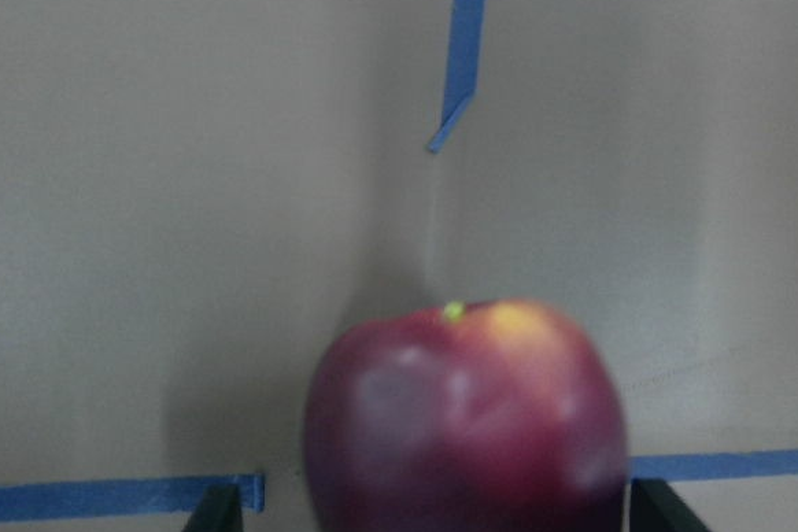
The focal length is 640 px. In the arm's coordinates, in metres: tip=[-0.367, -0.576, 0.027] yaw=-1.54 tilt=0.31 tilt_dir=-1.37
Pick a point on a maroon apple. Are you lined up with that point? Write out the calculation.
Maroon apple: pixel (468, 449)
Spot straight below the gripper: (431, 495)
Error right in the image ≈ 0.006 m
Error up in the image ≈ 0.014 m
Image right, in the arm's axes = (cos(yaw), sin(yaw)) = (cos(-1.54), sin(-1.54)) = (0.031, -1.000)
Image up, in the arm's axes = (-sin(yaw), cos(yaw)) = (1.000, 0.031)
Move = error right × image right + error up × image up = 0.006 × (0.031, -1.000) + 0.014 × (1.000, 0.031) = (0.014, -0.006) m
Target = tip + move = (-0.367, -0.576) + (0.014, -0.006) = (-0.353, -0.582) m
Length of the move = √(0.014² + (-0.006)²) = 0.015 m
Lined up (within 0.02 m)? 0.015 < 0.02, so yes
